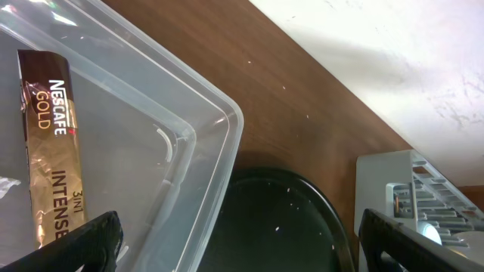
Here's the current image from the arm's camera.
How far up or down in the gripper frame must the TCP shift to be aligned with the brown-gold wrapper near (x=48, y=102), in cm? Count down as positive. -0.9
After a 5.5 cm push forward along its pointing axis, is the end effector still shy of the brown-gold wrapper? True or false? true
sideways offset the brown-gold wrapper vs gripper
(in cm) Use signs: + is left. 16.1
